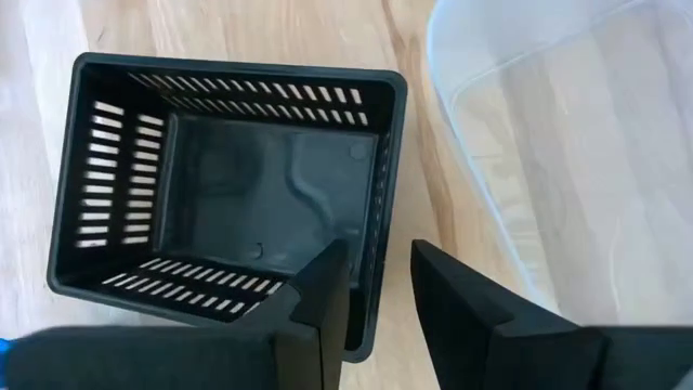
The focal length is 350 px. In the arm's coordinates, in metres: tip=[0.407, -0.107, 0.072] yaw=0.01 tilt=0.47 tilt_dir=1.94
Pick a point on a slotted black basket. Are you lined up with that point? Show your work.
Slotted black basket: pixel (229, 196)
Going straight down, the gripper lands at: (387, 253)
Error right in the image ≈ -0.095 m
Error up in the image ≈ 0.028 m
Image right, in the arm's axes = (cos(yaw), sin(yaw)) = (cos(0.01), sin(0.01)) = (1.000, 0.010)
Image up, in the arm's axes = (-sin(yaw), cos(yaw)) = (-0.010, 1.000)
Move = error right · image right + error up · image up = -0.095 · (1.000, 0.010) + 0.028 · (-0.010, 1.000) = (-0.095, 0.027) m
Goal = tip + move = (0.407, -0.107) + (-0.095, 0.027) = (0.312, -0.080) m
Distance to move = √((-0.095)² + 0.027²) = 0.099 m
Lined up (within 0.02 m)? 0.099 ≥ 0.02, so no
